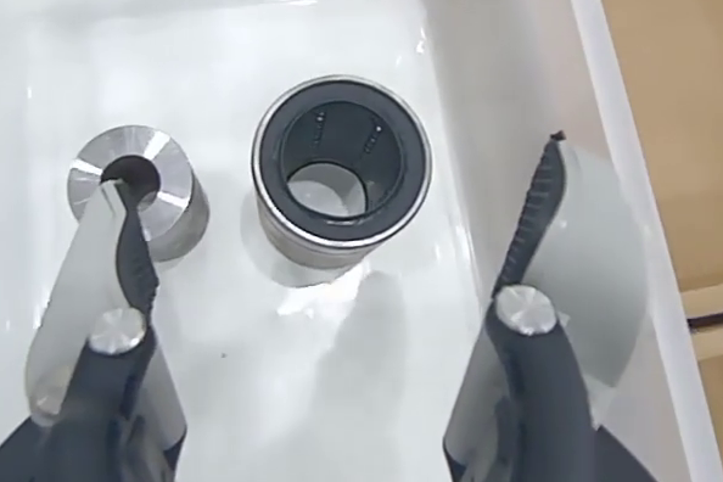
[request] Is the black-cored steel bearing more than 95 millimetres in width? True or false?
[reply] false
[request] What distance is there between the silver metal bushing at pixel (175, 194) and the black-cored steel bearing at pixel (330, 251)? Report lengths in millimetres. A rough figure will do. Write numbers in words.
[reply] fifty millimetres
[request] In this picture, how far from the camera is the silver metal bushing? Report lengths in millimetres. A rough figure will do. Write numbers in words.
[reply] one hundred seventy-seven millimetres
[request] How much distance separates the camera from the black-cored steel bearing? Report lengths in millimetres. A rough figure will do. Write numbers in words.
[reply] one hundred seventy millimetres
